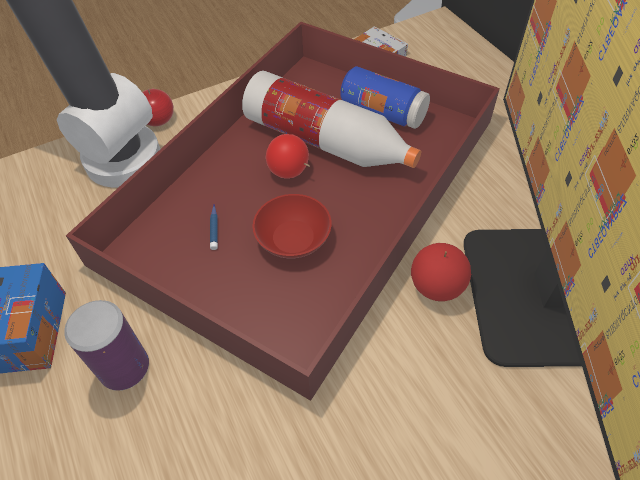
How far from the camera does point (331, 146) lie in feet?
3.004

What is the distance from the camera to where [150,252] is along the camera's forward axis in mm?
852

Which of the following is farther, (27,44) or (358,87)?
(27,44)

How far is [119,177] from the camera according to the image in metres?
0.915

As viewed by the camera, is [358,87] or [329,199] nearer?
[329,199]

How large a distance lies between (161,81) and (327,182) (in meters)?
1.697

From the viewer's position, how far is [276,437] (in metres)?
0.684

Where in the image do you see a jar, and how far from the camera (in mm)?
(385, 97), 964 mm

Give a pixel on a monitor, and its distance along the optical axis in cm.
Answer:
(578, 213), 63.5 cm

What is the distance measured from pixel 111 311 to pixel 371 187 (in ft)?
1.484

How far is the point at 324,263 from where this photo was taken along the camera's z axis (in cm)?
83.2

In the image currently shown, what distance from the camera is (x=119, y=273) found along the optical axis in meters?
0.771

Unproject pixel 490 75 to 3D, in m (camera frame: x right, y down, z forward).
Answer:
(0.329, -0.317, 1.089)

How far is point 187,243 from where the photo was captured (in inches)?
33.86

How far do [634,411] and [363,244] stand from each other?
0.427m

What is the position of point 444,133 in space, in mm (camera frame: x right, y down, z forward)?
(219, -187, 991)

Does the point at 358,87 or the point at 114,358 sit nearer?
the point at 114,358

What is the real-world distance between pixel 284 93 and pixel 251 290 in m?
0.341

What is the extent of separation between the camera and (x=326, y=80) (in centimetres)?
108.7
